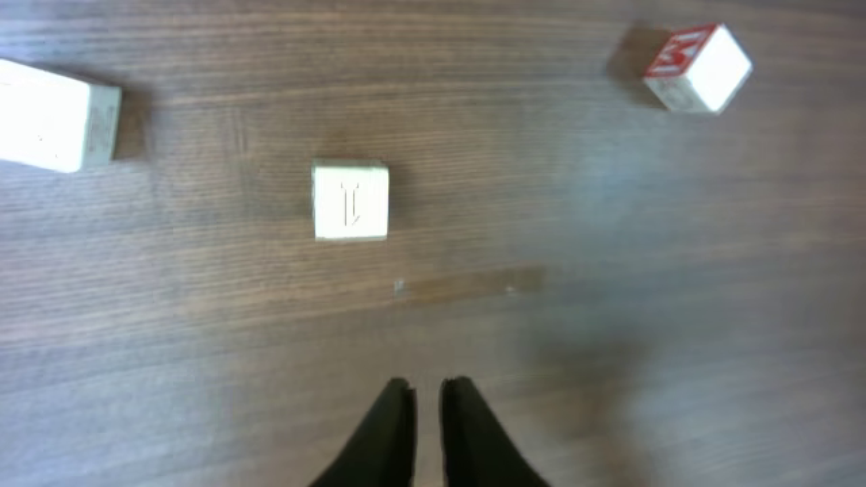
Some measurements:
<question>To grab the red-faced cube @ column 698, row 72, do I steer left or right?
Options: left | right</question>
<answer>right</answer>
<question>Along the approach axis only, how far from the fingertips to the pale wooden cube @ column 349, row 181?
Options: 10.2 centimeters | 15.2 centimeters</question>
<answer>10.2 centimeters</answer>
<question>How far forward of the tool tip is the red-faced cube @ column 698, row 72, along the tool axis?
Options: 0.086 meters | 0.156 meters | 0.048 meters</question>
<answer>0.156 meters</answer>
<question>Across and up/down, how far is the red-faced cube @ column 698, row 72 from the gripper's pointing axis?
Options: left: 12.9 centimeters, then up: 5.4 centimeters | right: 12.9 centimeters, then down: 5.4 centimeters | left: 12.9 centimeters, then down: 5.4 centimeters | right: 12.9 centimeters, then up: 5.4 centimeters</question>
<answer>right: 12.9 centimeters, then up: 5.4 centimeters</answer>
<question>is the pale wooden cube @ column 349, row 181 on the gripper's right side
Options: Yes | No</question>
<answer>No</answer>
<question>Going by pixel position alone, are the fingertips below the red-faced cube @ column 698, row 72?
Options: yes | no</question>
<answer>yes</answer>
